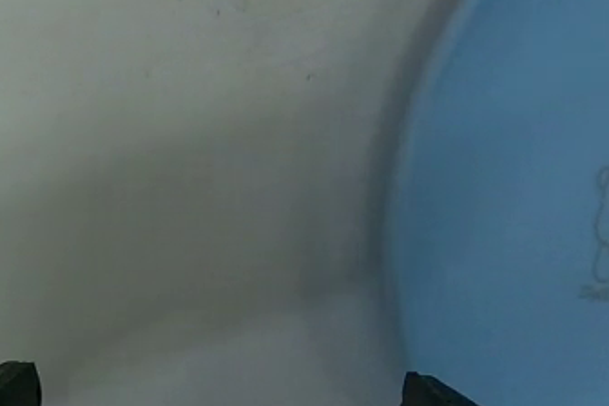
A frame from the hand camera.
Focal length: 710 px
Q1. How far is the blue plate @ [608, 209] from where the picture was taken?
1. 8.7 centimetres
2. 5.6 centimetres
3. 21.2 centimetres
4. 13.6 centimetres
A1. 3. 21.2 centimetres

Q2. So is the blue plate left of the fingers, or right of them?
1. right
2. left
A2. 1. right

